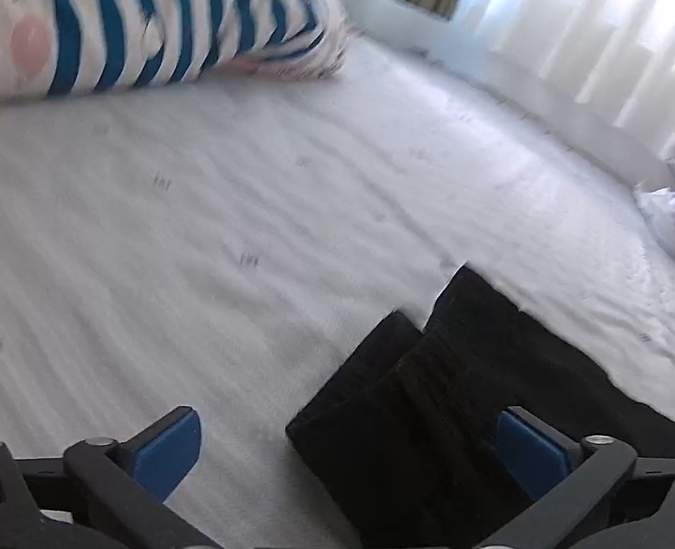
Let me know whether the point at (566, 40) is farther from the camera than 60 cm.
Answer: yes
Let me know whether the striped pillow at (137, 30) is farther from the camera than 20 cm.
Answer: yes
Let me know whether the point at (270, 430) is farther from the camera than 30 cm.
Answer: no
